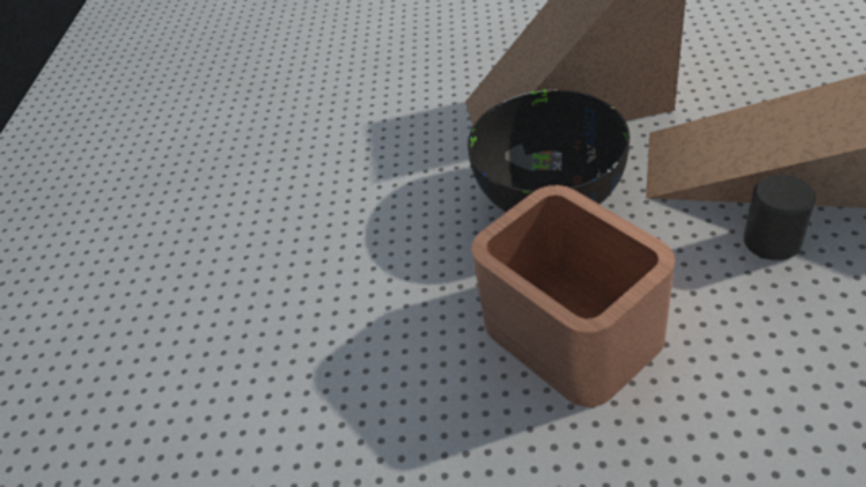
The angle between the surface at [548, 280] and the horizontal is 1°.
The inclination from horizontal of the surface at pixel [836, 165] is 90°.
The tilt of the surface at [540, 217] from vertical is 0°.
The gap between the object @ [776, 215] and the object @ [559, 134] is 5.9 cm.
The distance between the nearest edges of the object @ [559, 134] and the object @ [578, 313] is 0.9 cm.
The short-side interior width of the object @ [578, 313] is 4.5 cm.
